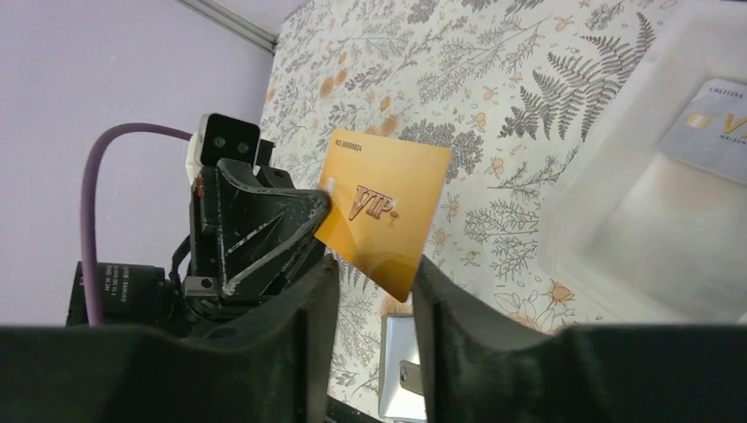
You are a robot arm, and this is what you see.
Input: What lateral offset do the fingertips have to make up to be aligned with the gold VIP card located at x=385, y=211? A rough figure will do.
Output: Approximately 4 millimeters to the right.
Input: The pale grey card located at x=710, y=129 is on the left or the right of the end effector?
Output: Hmm, right.
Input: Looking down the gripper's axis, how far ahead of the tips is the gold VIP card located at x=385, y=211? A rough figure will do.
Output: I'd say 12 millimeters.
